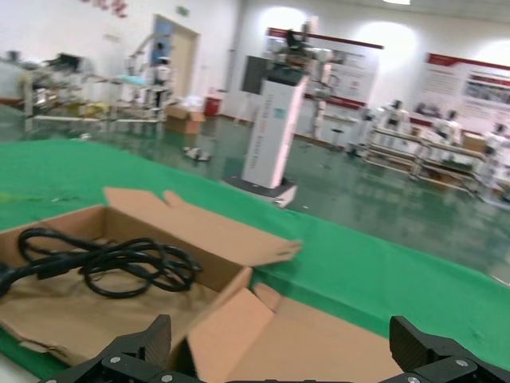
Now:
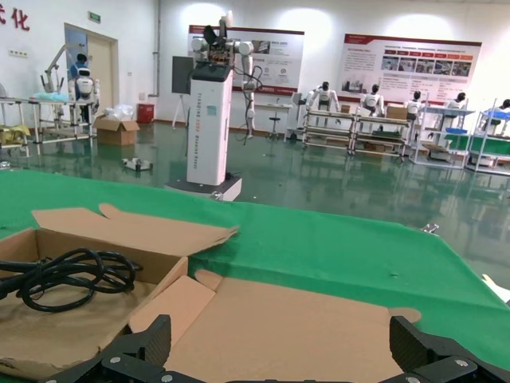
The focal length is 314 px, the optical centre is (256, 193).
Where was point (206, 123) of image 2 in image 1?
[272, 125]
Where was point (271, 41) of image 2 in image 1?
[347, 52]
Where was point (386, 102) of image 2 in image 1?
[462, 131]
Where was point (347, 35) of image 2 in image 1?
[430, 55]
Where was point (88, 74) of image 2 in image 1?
[168, 63]
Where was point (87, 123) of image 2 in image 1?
[158, 108]
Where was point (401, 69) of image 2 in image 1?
[486, 97]
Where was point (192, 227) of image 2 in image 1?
[252, 232]
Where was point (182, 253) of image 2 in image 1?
[246, 262]
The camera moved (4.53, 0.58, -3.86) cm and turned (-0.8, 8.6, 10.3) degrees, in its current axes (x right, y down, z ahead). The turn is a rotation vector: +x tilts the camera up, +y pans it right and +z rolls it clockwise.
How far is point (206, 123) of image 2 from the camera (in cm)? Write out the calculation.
Same point in image 1: (272, 125)
Lens distortion: small
Without the rotation = (272, 125) rotated by (0.8, -8.6, -10.3) degrees = (212, 122)
Disparity in x = 212 - 206 = 6 px, too small to triangulate
Depth by eye: about 247.5 cm
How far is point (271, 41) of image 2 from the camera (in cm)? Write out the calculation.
Same point in image 1: (347, 52)
Lens distortion: small
Without the rotation = (347, 52) rotated by (0.8, -8.6, -10.3) degrees = (272, 41)
Disparity in x = 272 - 271 = 1 px, too small to triangulate
Depth by eye: about 624.5 cm
